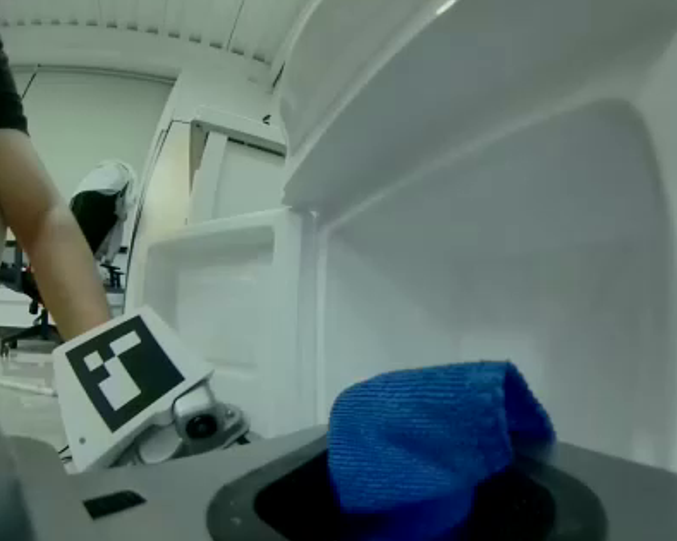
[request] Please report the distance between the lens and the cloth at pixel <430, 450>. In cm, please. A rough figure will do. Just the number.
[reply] 6
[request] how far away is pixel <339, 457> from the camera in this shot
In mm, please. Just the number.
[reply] 72
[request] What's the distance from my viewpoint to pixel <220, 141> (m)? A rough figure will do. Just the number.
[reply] 0.68
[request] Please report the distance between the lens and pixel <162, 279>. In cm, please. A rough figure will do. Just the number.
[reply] 37
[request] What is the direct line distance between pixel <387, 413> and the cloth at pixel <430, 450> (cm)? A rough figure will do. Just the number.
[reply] 2
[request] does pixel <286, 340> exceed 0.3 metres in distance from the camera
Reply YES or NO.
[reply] NO
